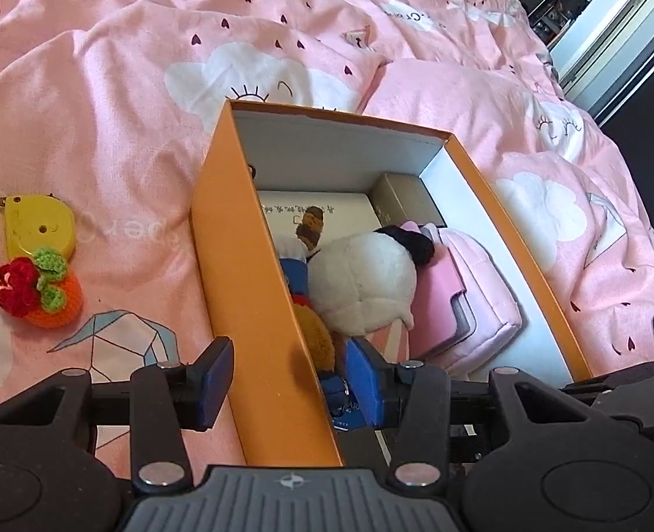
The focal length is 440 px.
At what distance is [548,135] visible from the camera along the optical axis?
1.974 feet

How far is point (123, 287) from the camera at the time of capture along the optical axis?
10.06 inches

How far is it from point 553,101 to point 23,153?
0.78 metres

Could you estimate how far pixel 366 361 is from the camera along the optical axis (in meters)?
0.12

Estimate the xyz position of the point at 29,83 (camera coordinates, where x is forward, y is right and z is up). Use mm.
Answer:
(255, -227, 139)

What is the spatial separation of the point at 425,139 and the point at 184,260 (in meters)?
0.21

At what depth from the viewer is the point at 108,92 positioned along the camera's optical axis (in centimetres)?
29.7

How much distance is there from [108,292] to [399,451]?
0.23 metres

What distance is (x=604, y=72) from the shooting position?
4.961ft

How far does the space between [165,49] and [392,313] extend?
0.992 ft

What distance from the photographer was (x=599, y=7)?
6.763 ft

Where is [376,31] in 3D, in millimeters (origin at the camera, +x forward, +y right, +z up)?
(601, 82, 358)

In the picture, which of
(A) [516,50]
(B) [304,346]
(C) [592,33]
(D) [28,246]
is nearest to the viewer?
(B) [304,346]

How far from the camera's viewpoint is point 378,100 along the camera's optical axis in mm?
459

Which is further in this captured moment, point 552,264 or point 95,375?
point 552,264

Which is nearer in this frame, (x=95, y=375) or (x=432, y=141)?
(x=95, y=375)

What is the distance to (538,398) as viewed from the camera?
0.275ft
